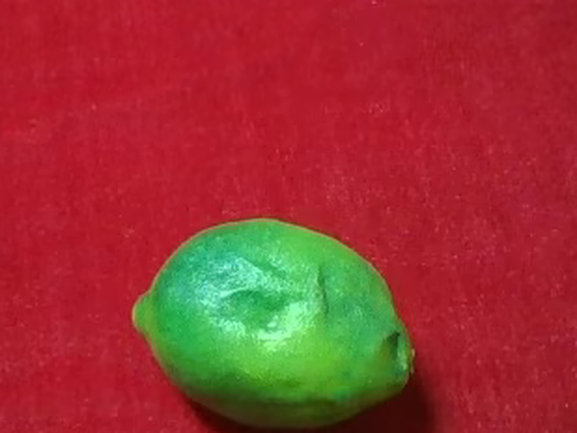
Camera distance of pixel column 508, row 305 (cm)? Reply in plain English.

The camera is 41.2 centimeters from pixel column 508, row 305.

Would you say pixel column 161, row 62 sits under 20 centimeters away from the camera?

No.

From pixel column 490, row 417, how far is pixel column 508, row 305 (cm)? Reply in plain English.

Looks like 4.3 centimeters.

How much distance separates the camera from pixel column 490, row 417 (cm)? Reply in plain English.

That's 38.9 centimeters.

Between pixel column 335, row 422 and pixel column 391, row 176, what's closest to the camera? Reply in plain English.

Pixel column 335, row 422 is closer to the camera.

I'm wondering how far pixel column 335, row 422 is from pixel column 391, row 176. In cm, please. Reply in plain English.

It's about 11.5 centimeters.

Camera distance of pixel column 572, row 344 (cm)? Reply in plain English.

40.6 centimeters, roughly.

camera to pixel column 84, row 116 distance pls
In cm, please. Reply in plain English.

About 44.0 centimeters.

